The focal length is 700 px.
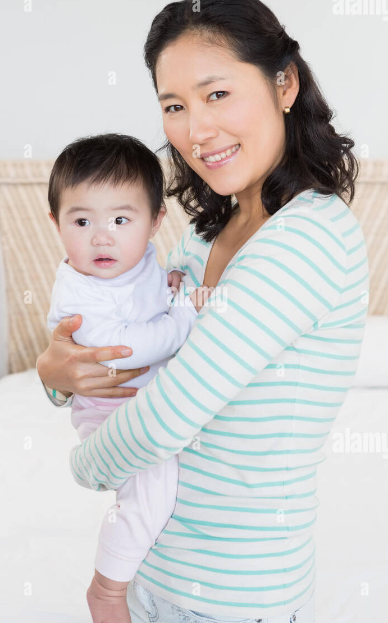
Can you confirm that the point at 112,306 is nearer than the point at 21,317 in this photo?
Yes

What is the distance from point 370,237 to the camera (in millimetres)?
2682

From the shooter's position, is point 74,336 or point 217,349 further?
point 74,336

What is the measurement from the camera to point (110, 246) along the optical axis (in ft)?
3.56

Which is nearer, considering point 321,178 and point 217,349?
point 217,349

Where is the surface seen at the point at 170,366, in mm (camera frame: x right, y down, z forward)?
(-27, 65, 832)

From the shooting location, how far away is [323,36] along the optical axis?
253 cm

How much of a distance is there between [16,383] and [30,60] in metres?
1.14

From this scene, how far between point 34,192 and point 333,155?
1746 mm

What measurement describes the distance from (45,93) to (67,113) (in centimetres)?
10

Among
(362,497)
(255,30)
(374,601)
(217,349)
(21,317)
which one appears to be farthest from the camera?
(21,317)

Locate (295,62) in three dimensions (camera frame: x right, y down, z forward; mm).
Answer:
(152, -372, 1056)

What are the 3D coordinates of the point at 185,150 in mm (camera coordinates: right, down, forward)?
(-13, -237, 1037)

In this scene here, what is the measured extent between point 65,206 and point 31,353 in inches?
68.4

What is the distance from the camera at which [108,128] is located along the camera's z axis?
8.39ft

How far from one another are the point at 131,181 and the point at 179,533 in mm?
521

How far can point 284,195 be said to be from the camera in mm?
1008

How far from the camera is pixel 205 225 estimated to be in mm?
1252

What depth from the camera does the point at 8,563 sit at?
4.69 ft

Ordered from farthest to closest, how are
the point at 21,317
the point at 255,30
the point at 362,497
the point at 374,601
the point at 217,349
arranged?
the point at 21,317 > the point at 362,497 > the point at 374,601 > the point at 255,30 > the point at 217,349

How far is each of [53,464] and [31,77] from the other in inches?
55.9

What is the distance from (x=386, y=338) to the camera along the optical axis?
2369mm

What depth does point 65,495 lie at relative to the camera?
1721mm
